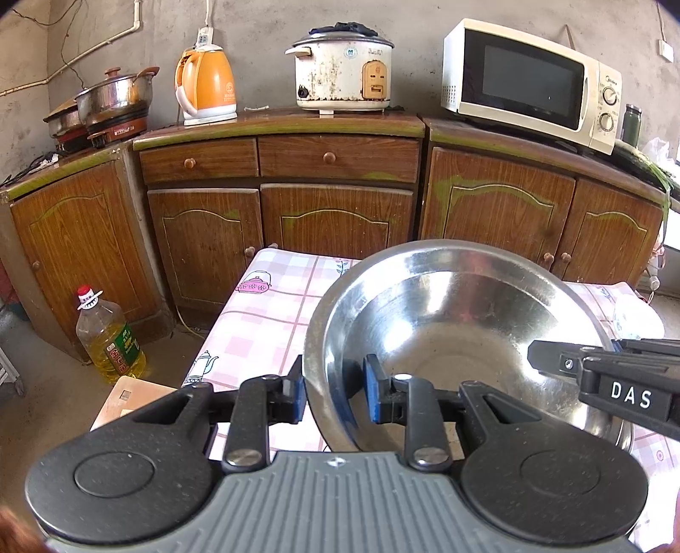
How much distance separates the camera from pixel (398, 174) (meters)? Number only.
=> 0.665
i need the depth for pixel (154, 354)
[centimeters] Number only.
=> 97.0
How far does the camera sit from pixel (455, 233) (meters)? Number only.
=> 0.713
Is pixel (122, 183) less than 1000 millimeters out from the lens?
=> Yes
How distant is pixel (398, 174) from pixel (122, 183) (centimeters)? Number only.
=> 74.8
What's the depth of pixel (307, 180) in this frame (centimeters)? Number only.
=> 70.8
